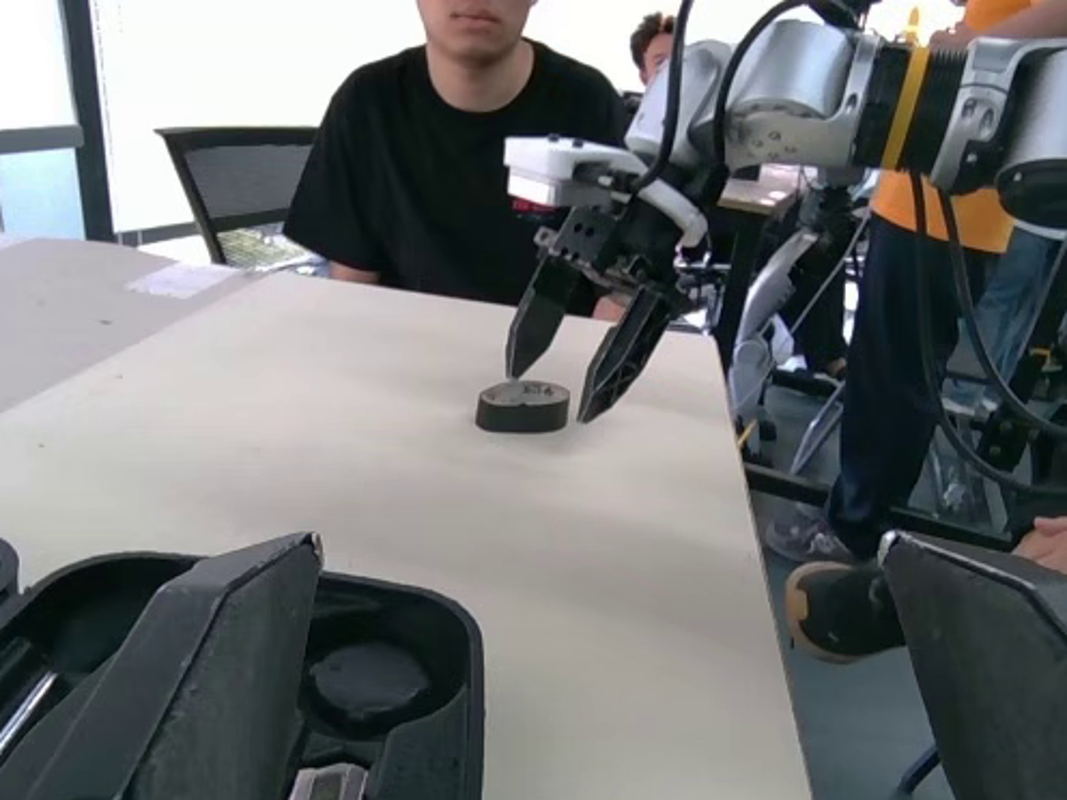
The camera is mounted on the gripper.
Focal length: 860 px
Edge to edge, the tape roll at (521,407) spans 5cm.
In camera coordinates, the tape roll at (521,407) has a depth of 48cm.
